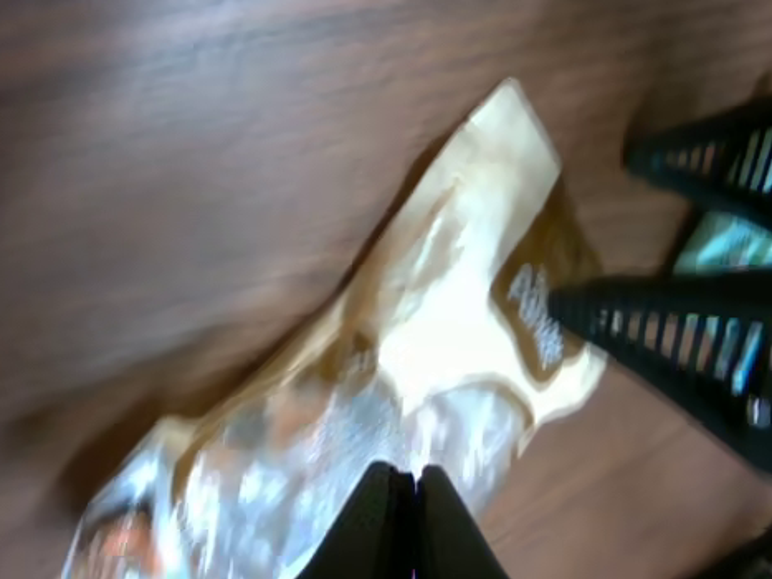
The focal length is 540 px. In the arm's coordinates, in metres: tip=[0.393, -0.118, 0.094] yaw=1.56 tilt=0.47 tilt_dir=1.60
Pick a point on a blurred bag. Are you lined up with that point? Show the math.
Blurred bag: pixel (422, 364)
Where the gripper would land: (263, 282)
Gap right in the picture ≈ 0.057 m
Gap up in the picture ≈ -0.044 m
Picture right, in the arm's axes = (cos(yaw), sin(yaw)) = (cos(1.56), sin(1.56)) = (0.011, 1.000)
Picture up, in the arm's axes = (-sin(yaw), cos(yaw)) = (-1.000, 0.011)
Move = gap right × picture right + gap up × picture up = 0.057 × (0.011, 1.000) + (-0.044) × (-1.000, 0.011) = (0.045, 0.057) m
Goal = tip + move = (0.393, -0.118) + (0.045, 0.057) = (0.438, -0.061) m
Length of the move = √(0.045² + 0.057²) = 0.073 m
Lined up (within 0.02 m)? 0.073 ≥ 0.02, so no
